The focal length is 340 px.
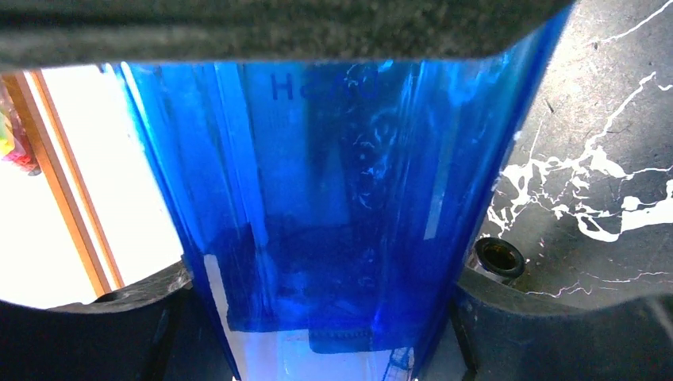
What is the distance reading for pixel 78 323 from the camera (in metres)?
0.031

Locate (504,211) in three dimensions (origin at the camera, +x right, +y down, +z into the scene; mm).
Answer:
(125, 13, 244)

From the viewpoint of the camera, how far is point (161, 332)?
1.25 inches

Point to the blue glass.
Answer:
(318, 198)

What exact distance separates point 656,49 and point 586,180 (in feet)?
0.228

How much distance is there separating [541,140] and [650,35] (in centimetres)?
6.8

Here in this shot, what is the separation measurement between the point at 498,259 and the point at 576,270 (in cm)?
5.8

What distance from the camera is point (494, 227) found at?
10.10 inches

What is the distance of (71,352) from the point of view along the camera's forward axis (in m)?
0.031

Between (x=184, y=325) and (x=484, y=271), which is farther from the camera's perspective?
(x=484, y=271)

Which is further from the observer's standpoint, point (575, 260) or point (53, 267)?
point (53, 267)

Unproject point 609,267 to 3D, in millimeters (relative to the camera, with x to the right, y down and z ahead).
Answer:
(159, 42, 193)

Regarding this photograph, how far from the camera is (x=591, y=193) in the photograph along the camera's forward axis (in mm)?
191

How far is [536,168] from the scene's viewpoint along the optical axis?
215 millimetres

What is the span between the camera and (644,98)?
16.0cm

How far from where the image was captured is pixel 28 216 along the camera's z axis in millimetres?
523

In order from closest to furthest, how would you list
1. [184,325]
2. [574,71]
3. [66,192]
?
[184,325], [574,71], [66,192]

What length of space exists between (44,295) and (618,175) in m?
0.695
